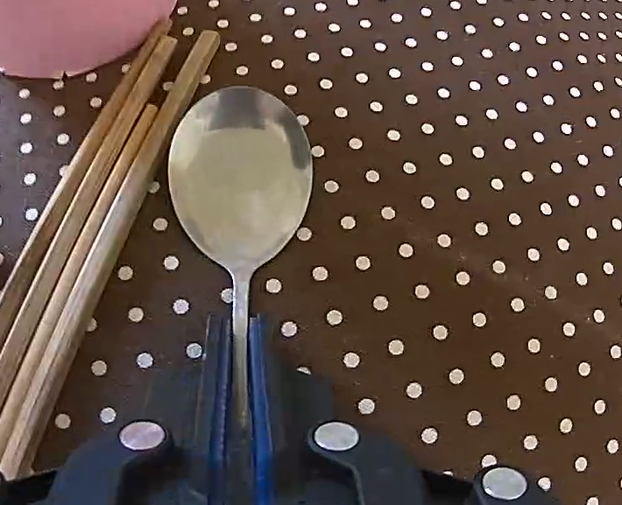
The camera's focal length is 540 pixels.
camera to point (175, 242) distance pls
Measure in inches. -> 5.4 in
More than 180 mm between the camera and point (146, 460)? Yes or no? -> no
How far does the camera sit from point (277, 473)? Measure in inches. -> 3.0 in
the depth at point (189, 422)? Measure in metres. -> 0.087 m
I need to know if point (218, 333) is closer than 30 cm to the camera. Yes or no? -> yes
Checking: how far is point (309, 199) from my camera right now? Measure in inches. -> 5.7 in
